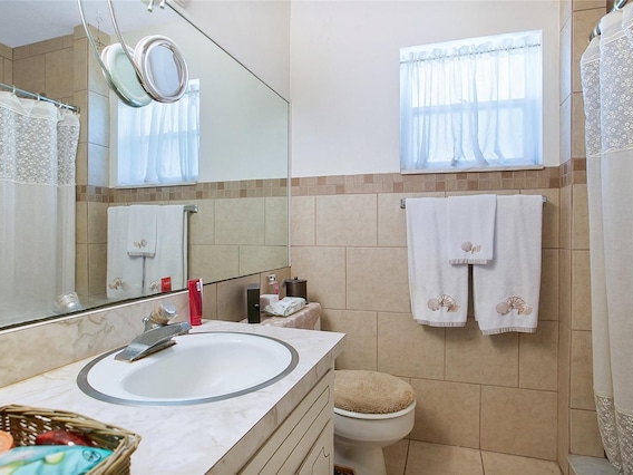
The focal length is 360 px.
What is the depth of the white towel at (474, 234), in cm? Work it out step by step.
Endpoints: (473, 195), (473, 265)
Actual span ≈ 32.8 cm
Apparent span = 265 - 195 = 70 px
Distance from the camera = focal length × actual span / apparent span = 360 × 32.8 / 70 = 168.7 cm
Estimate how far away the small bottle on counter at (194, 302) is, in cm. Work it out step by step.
Endpoints: (194, 278), (195, 326)
Actual span ≈ 15.7 cm
Apparent span = √((195 - 194)² + (326 - 278)²) = 48 px
Distance from the camera = focal length × actual span / apparent span = 360 × 15.7 / 48 = 117.8 cm
